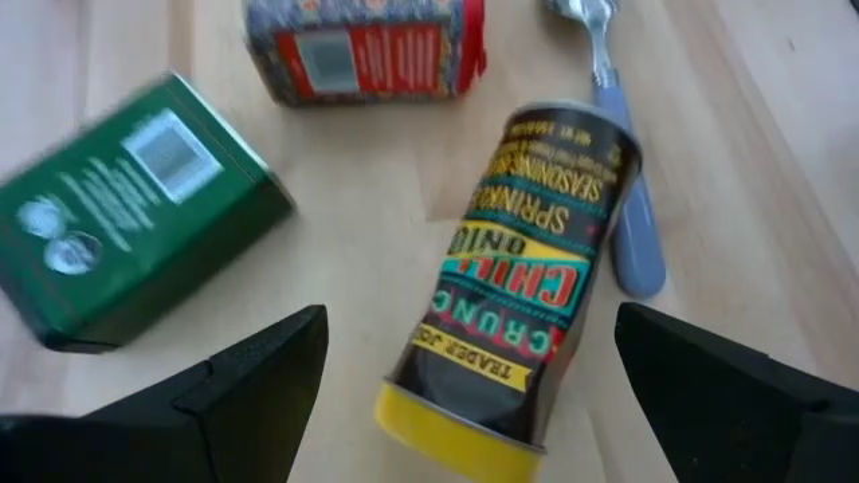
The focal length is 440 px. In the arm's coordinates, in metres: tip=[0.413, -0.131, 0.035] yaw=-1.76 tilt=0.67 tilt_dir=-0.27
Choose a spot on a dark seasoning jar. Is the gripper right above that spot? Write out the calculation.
Dark seasoning jar: at (529, 302)
Going straight down, the gripper lands at: (470, 323)
Offset right in the picture ~ 0.016 m
Offset up in the picture ~ 0.005 m
Picture right, in the arm's axes = (cos(yaw), sin(yaw)) = (cos(-1.76), sin(-1.76)) = (-0.188, -0.982)
Picture up, in the arm's axes = (-sin(yaw), cos(yaw)) = (0.982, -0.188)
Move = offset right * picture right + offset up * picture up = 0.016 * (-0.188, -0.982) + 0.005 * (0.982, -0.188) = (0.002, -0.017) m
Goal = tip + move = (0.413, -0.131) + (0.002, -0.017) = (0.415, -0.148) m
Distance to move = sqrt(0.002**2 + (-0.017)**2) = 0.017 m
Lined up (within 0.02 m)? 0.017 < 0.02, so yes
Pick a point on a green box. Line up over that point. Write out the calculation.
Green box: at (128, 213)
Going straight down, the gripper lands at: (470, 323)
Offset right in the picture ~ -0.108 m
Offset up in the picture ~ 0.037 m
Picture right, in the arm's axes = (cos(yaw), sin(yaw)) = (cos(-1.76), sin(-1.76)) = (-0.188, -0.982)
Picture up, in the arm's axes = (-sin(yaw), cos(yaw)) = (0.982, -0.188)
Move = offset right * picture right + offset up * picture up = -0.108 * (-0.188, -0.982) + 0.037 * (0.982, -0.188) = (0.057, 0.099) m
Goal = tip + move = (0.413, -0.131) + (0.057, 0.099) = (0.470, -0.032) m
Distance to move = sqrt(0.057**2 + 0.099**2) = 0.114 m
Lined up already (within 0.02 m)? 0.114 >= 0.02, so no
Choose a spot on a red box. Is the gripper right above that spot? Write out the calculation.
Red box: at (363, 48)
Going straight down, the gripper lands at: (470, 323)
Offset right in the picture ~ -0.035 m
Offset up in the picture ~ 0.102 m
Picture right, in the arm's axes = (cos(yaw), sin(yaw)) = (cos(-1.76), sin(-1.76)) = (-0.188, -0.982)
Picture up, in the arm's axes = (-sin(yaw), cos(yaw)) = (0.982, -0.188)
Move = offset right * picture right + offset up * picture up = -0.035 * (-0.188, -0.982) + 0.102 * (0.982, -0.188) = (0.107, 0.015) m
Goal = tip + move = (0.413, -0.131) + (0.107, 0.015) = (0.520, -0.116) m
Distance to move = sqrt(0.107**2 + 0.015**2) = 0.108 m
Lined up (within 0.02 m)? 0.108 >= 0.02, so no
